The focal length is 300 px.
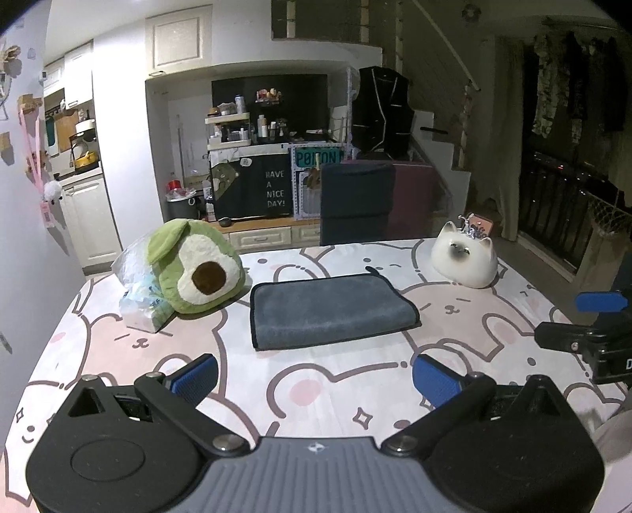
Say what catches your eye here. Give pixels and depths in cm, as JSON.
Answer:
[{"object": "folded grey towel", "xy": [330, 311], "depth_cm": 55.0}, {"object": "bunny-print tablecloth", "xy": [348, 379], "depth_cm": 43.3}, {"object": "white cat figurine", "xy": [464, 259], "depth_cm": 61.1}, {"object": "staircase", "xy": [446, 138], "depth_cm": 205.8}, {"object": "avocado plush", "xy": [196, 272], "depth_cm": 52.7}]

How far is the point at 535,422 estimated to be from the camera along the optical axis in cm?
5.5

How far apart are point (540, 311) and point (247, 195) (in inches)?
81.72

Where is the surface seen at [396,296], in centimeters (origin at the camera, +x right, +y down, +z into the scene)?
(16.4, 1.8, 57.9)

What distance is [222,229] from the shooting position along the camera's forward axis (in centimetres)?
220.2

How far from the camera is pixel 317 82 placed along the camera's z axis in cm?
202.5

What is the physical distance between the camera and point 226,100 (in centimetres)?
196.6

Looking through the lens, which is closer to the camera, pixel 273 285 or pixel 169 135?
pixel 273 285

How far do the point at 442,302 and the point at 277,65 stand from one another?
6.727 feet

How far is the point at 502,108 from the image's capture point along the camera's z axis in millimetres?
2180

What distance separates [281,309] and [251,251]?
6.087ft

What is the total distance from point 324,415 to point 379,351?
15.4cm

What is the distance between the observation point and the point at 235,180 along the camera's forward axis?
6.838 ft

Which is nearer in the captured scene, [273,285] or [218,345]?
[218,345]

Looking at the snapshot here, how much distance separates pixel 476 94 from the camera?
1.857m

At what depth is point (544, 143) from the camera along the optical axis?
77.30 inches

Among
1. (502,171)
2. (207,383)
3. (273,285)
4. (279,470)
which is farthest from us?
(502,171)

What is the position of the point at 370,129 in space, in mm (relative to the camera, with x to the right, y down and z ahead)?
(406, -1149, 1896)
